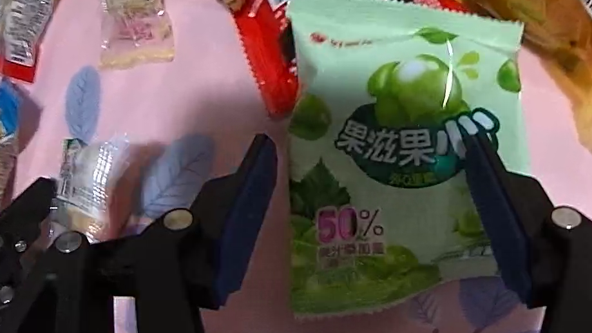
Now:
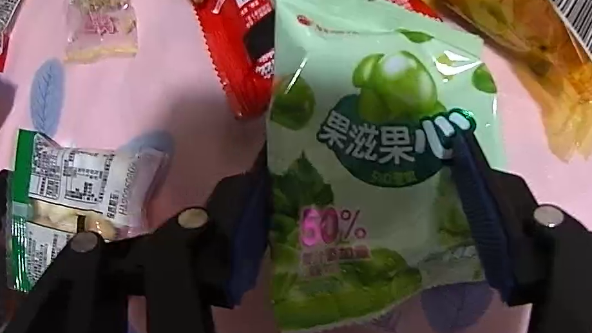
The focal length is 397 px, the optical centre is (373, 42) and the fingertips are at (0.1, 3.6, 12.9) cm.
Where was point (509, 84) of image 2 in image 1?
[538, 79]
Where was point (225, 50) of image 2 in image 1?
[261, 52]
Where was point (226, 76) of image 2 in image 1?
[262, 77]
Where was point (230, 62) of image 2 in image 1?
[266, 63]
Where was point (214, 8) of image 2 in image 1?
[250, 12]
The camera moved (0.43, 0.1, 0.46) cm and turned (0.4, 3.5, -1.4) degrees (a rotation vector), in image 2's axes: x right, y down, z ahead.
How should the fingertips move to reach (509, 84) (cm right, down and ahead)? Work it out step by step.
In image 1: (538, 79)
Lens distortion: small
Without the rotation = (538, 79) rotated by (-0.4, -3.5, 1.4) degrees = (509, 85)
Parallax in y = 85 - 84 = 1 px, too small to triangulate
Depth by eye ≈ 15.3 cm
Right of the camera ≈ 5.5 cm
Down from the camera ≈ 1.7 cm
From the fingertips = (right, down, depth) - fingertips = (5.5, 1.7, 15.3) - (0.1, 3.6, 12.9) = (5.4, -1.9, 2.4) cm
Is that point where the fingertips would close? no
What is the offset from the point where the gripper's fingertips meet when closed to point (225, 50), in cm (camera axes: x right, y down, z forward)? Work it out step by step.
In image 1: (261, 52)
Lens distortion: too large to triangulate
Depth by eye ≈ 14.3 cm
Right of the camera ≈ -5.6 cm
Down from the camera ≈ 0.3 cm
From the fingertips = (right, down, depth) - fingertips = (-5.6, 0.3, 14.3) - (0.1, 3.6, 12.9) = (-5.7, -3.3, 1.4) cm
Is that point where the fingertips would close? no
